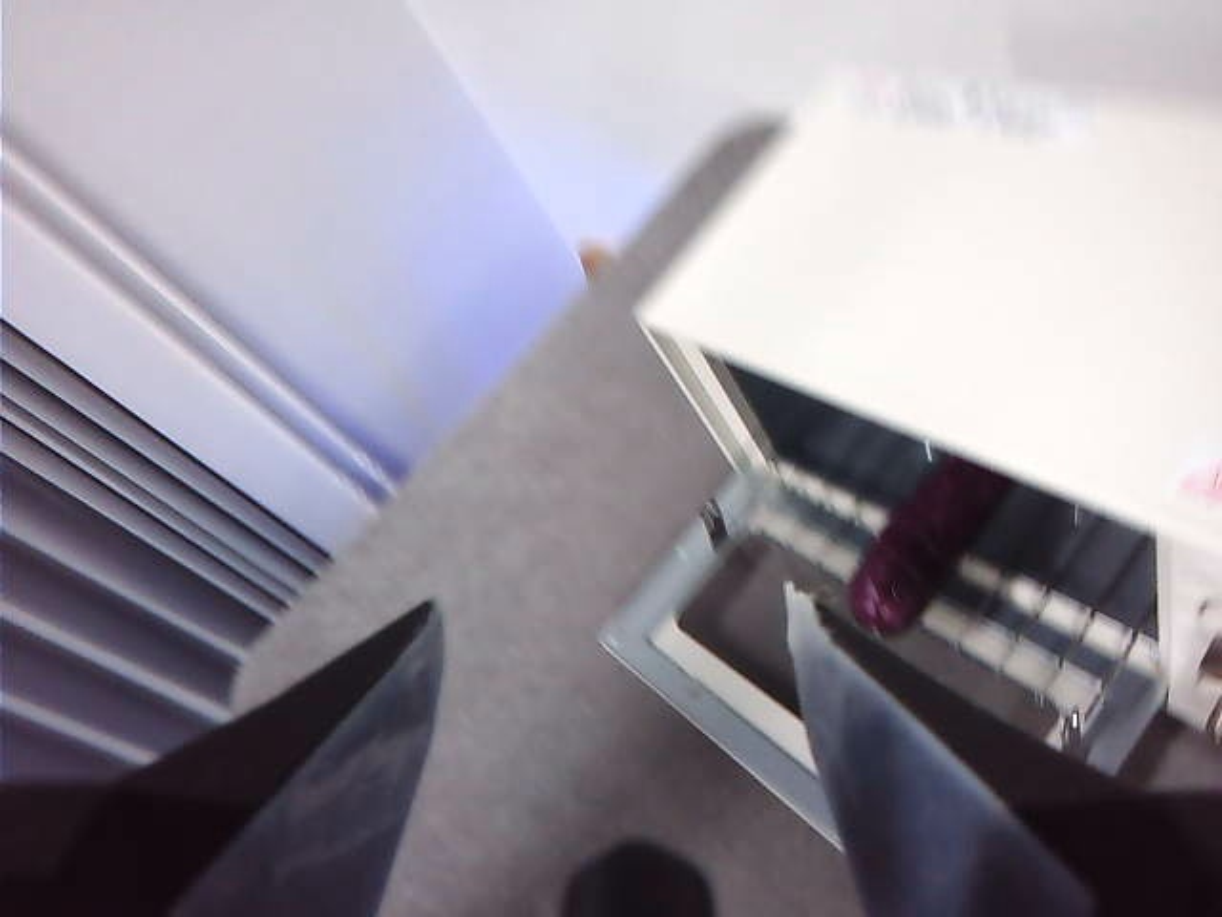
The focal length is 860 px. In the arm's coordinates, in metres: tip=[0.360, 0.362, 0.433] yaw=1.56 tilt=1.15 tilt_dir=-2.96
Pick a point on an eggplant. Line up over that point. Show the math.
Eggplant: at (919, 549)
Spot straight below the gripper: below the picture
Error right in the picture ≈ 0.047 m
Error up in the picture ≈ 0.193 m
Picture right, in the arm's axes = (cos(yaw), sin(yaw)) = (cos(1.56), sin(1.56)) = (0.011, 1.000)
Picture up, in the arm's axes = (-sin(yaw), cos(yaw)) = (-1.000, 0.011)
Move = error right × picture right + error up × picture up = 0.047 × (0.011, 1.000) + 0.193 × (-1.000, 0.011) = (-0.192, 0.049) m
Goal = tip + move = (0.360, 0.362) + (-0.192, 0.049) = (0.168, 0.411) m
Length of the move = √((-0.192)² + 0.049²) = 0.198 m
Lined up before moving (within 0.02 m)? 0.198 ≥ 0.02, so no
